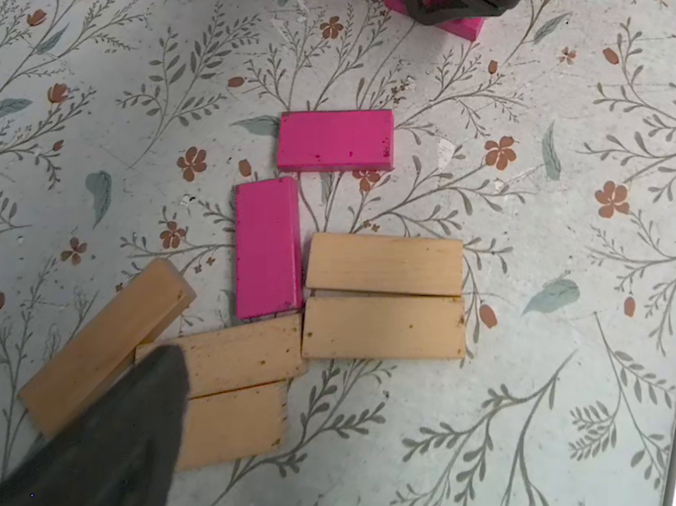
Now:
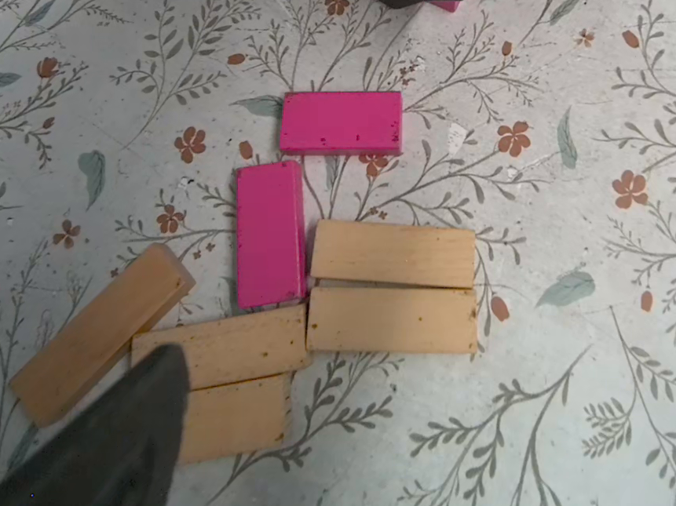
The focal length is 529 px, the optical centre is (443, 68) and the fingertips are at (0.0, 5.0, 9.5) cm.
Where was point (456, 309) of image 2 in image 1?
[446, 316]
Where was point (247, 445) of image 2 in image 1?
[245, 451]
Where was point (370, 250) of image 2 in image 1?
[363, 261]
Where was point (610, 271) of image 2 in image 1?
[594, 278]
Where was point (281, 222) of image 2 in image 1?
[278, 235]
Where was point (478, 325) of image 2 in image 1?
[467, 332]
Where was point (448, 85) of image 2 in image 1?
[437, 103]
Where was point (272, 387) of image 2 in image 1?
[269, 394]
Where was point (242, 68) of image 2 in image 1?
[241, 90]
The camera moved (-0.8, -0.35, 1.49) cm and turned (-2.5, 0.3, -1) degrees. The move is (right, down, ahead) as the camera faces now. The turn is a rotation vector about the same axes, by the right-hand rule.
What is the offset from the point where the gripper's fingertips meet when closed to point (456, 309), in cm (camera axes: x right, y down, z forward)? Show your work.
Same point in image 1: (446, 316)
Lens distortion: small
Without the rotation = (446, 316) rotated by (2.5, -0.3, 1) degrees = (439, 288)
Parallax in y = 288 - 309 = -21 px
Pixels from centre = 288 - 68 = 220 px
Depth = (focal length * move down - pixels from centre * move ahead) / parallax = (529 * (-0.35) - 220 * 1.49) / (-21) = (-185.15 - 327.8) / (-21) = -512.95 / (-21) = 24.4 cm
Right of the camera ~ 0.6 cm
Down from the camera ~ 10.4 cm
From the fingertips = (right, down, depth) - fingertips = (0.6, 10.4, 24.4) - (0.0, 5.0, 9.5) = (0.6, 5.4, 14.9) cm
Between the fingers? no
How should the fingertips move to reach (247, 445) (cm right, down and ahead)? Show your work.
Same point in image 1: (245, 451)
Lens distortion: small
Without the rotation = (245, 451) rotated by (2.5, -0.3, 1) degrees = (241, 414)
Parallax in y = 414 - 445 = -31 px
Pixels from centre = 414 - 68 = 346 px
Depth = (focal length * move down - pixels from centre * move ahead) / parallax = (529 * (-0.35) - 346 * 1.49) / (-31) = (-185.15 - 515.54) / (-31) = -700.69 / (-31) = 22.6 cm
Right of the camera ~ -8.4 cm
Down from the camera ~ 15.1 cm
From the fingertips = (right, down, depth) - fingertips = (-8.4, 15.1, 22.6) - (0.0, 5.0, 9.5) = (-8.4, 10.1, 13.1) cm
Between the fingers? no
